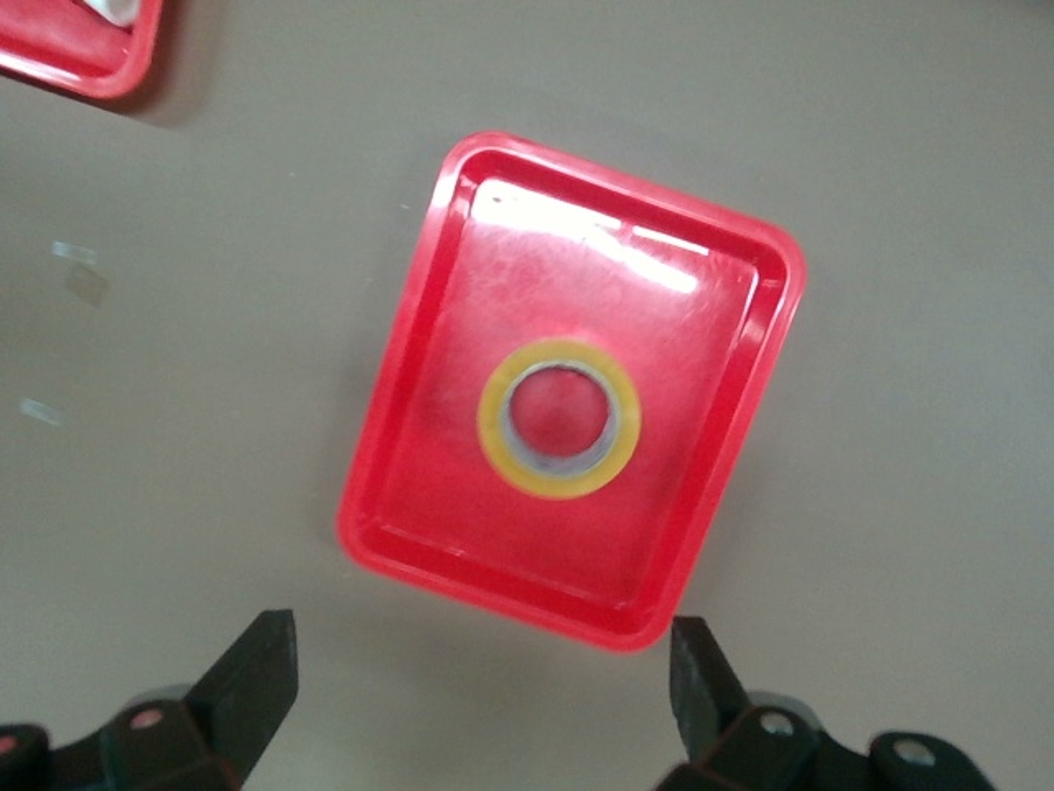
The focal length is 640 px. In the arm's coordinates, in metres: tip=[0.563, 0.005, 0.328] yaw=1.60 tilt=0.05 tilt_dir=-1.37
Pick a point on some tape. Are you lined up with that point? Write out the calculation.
Tape: pixel (494, 419)
Spot straight below the gripper: (532, 422)
Error right in the picture ~ -0.028 m
Error up in the picture ~ 0.005 m
Picture right, in the arm's axes = (cos(yaw), sin(yaw)) = (cos(1.60), sin(1.60)) = (-0.029, 1.000)
Picture up, in the arm's axes = (-sin(yaw), cos(yaw)) = (-1.000, -0.029)
Move = error right * picture right + error up * picture up = -0.028 * (-0.029, 1.000) + 0.005 * (-1.000, -0.029) = (-0.004, -0.028) m
Goal = tip + move = (0.563, 0.005) + (-0.004, -0.028) = (0.559, -0.023) m
Length of the move = sqrt((-0.004)**2 + (-0.028)**2) = 0.028 m
Lined up (within 0.02 m)? 0.028 >= 0.02, so no
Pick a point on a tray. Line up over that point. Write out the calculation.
Tray: pixel (478, 562)
Spot straight below the gripper: (532, 422)
Error right in the picture ~ -0.044 m
Error up in the picture ~ -0.113 m
Picture right, in the arm's axes = (cos(yaw), sin(yaw)) = (cos(1.60), sin(1.60)) = (-0.029, 1.000)
Picture up, in the arm's axes = (-sin(yaw), cos(yaw)) = (-1.000, -0.029)
Move = error right * picture right + error up * picture up = -0.044 * (-0.029, 1.000) + (-0.113) * (-1.000, -0.029) = (0.114, -0.041) m
Goal = tip + move = (0.563, 0.005) + (0.114, -0.041) = (0.677, -0.036) m
Length of the move = sqrt(0.114**2 + (-0.041)**2) = 0.121 m
Already lined up (within 0.02 m)? 0.121 >= 0.02, so no
